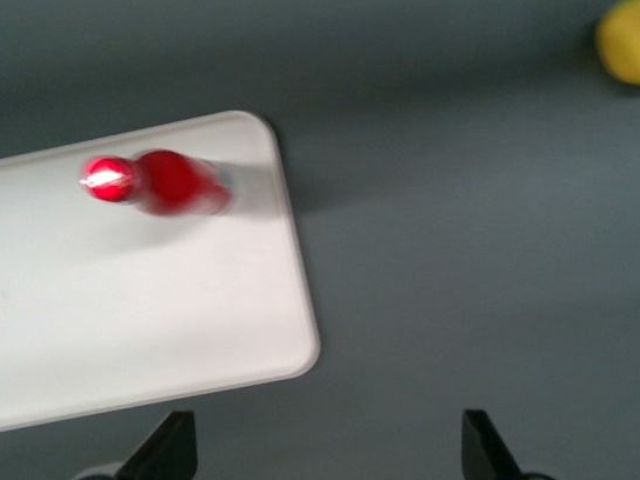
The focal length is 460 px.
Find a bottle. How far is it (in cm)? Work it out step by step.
Pixel: (167, 182)
Edges: (156, 150), (156, 214)
Size in pixels = 214 - 150 = 64 px
Real size ≈ 4.3 cm
Distance from the camera = focal length * real size / size in pixels = 460 * 4.3 / 64 = 30.9 cm
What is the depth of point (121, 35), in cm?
40.6
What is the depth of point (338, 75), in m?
0.41
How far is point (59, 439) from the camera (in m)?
0.45
